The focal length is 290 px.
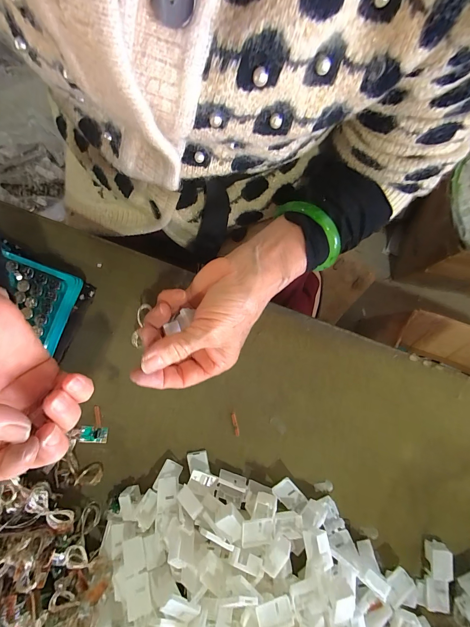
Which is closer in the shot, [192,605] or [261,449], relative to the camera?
[192,605]

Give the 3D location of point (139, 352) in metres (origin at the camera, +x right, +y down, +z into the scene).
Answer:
(-0.100, 0.041, 0.300)

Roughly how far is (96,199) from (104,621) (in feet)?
1.430

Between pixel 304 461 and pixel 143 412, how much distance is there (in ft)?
0.547

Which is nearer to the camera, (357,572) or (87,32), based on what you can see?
(87,32)

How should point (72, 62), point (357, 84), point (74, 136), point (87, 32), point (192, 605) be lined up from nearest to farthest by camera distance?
point (87, 32) → point (72, 62) → point (357, 84) → point (192, 605) → point (74, 136)

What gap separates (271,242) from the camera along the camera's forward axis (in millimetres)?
252

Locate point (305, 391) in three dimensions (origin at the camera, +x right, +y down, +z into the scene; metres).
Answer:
(0.070, 0.077, 0.285)

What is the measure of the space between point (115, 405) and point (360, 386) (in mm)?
246

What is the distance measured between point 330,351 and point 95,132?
0.954 feet

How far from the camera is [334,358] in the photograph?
0.939 ft

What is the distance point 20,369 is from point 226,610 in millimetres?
243

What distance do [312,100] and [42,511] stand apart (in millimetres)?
377

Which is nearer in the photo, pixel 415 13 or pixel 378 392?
pixel 415 13

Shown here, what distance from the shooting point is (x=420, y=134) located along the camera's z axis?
225 mm

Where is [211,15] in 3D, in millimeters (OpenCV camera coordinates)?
(-12, -148, 143)

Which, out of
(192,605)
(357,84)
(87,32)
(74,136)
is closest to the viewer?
(87,32)

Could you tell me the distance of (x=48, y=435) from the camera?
18.4cm

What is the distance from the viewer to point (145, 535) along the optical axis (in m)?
0.262

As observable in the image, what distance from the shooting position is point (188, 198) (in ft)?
1.016

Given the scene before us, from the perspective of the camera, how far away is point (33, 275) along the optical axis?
0.276 meters

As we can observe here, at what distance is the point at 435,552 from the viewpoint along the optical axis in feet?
0.850

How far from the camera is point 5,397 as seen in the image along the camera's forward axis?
0.194m
